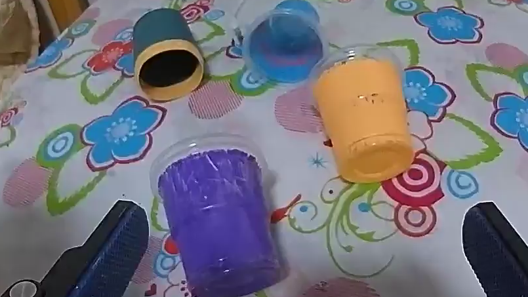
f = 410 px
pixel of the purple cup = <220, 225>
pixel of the flowery tabletop = <505, 169>
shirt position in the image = no shirt in this image
